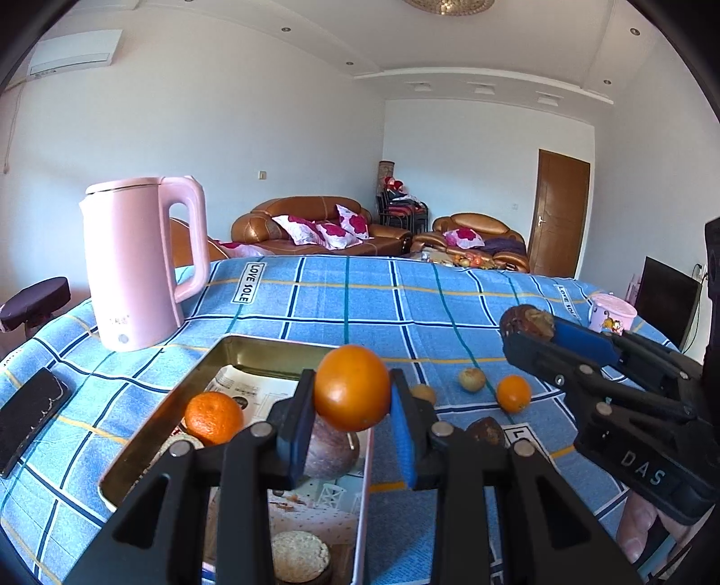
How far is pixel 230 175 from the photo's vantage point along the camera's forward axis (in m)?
2.160

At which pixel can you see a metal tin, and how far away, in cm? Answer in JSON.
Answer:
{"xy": [270, 349], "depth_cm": 25.2}

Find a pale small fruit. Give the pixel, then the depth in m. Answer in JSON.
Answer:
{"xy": [471, 379], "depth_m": 0.253}

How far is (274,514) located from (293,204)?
9.319 ft

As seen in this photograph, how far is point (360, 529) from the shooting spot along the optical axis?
97 mm

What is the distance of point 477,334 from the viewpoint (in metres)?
0.363

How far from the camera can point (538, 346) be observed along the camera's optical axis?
0.110m

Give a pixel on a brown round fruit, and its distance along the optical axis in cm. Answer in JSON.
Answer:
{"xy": [331, 455], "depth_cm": 14.4}

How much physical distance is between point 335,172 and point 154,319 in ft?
11.702

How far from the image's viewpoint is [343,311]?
38.6 centimetres

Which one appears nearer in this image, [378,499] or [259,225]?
[378,499]

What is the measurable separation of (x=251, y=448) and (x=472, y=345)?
1.083ft

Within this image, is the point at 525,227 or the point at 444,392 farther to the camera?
the point at 525,227

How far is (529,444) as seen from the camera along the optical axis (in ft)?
0.209

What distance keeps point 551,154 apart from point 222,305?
180.66 inches

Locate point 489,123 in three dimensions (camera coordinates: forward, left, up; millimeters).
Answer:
(3132, -2111, 2822)

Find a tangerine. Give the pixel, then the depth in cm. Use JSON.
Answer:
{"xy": [213, 416], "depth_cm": 16.5}

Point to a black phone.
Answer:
(27, 416)

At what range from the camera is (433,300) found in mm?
418

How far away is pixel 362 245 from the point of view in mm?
2747

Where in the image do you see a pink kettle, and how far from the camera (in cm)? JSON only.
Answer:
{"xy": [135, 261], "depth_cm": 25.2}

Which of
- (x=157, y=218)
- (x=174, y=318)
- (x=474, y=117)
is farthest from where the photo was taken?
(x=474, y=117)

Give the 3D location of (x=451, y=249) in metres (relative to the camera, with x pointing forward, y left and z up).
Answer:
(3.009, -1.156, 0.674)
